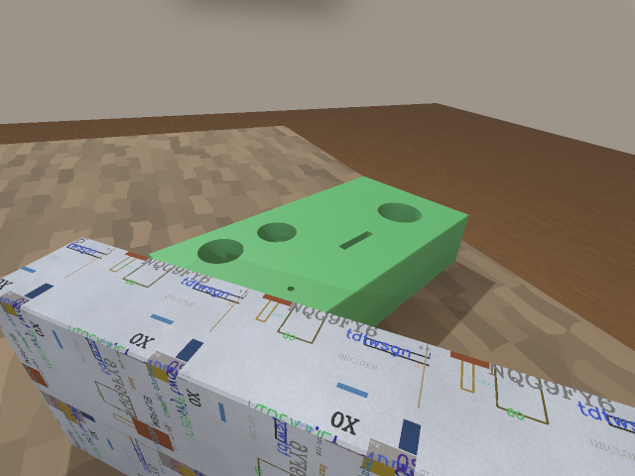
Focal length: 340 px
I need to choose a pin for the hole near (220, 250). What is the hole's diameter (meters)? 0.03
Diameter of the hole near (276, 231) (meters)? 0.03
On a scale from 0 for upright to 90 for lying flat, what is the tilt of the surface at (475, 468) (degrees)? 90
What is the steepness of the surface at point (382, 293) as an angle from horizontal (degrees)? 90
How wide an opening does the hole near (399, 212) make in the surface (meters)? 0.04
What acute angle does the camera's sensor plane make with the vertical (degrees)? 31
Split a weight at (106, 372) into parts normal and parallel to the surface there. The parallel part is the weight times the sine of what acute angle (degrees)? 90
